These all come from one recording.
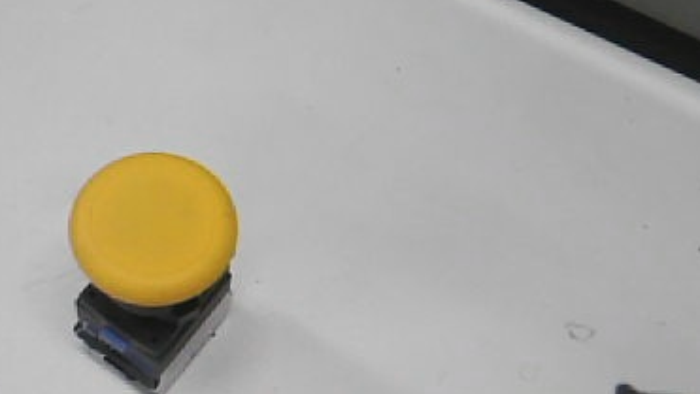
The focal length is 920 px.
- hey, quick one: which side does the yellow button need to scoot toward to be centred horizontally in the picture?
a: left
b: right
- b
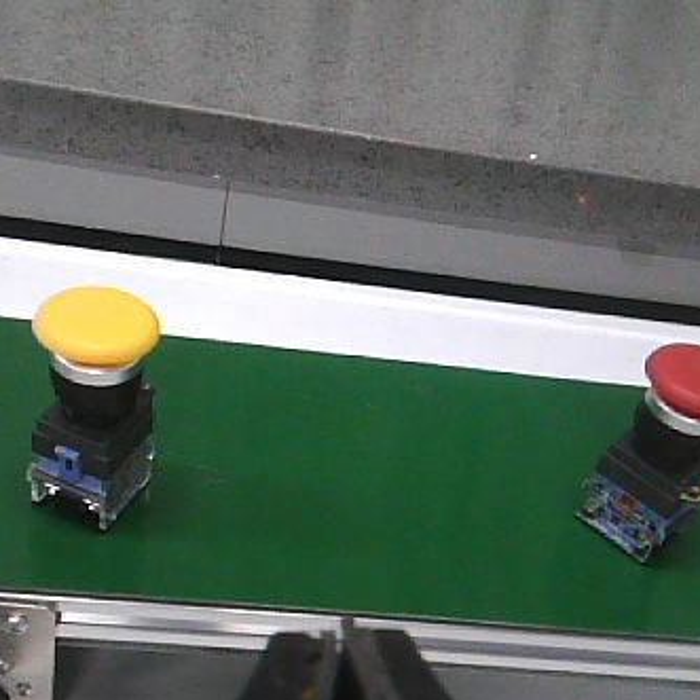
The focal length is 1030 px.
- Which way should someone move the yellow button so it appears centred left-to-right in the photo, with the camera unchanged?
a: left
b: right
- b
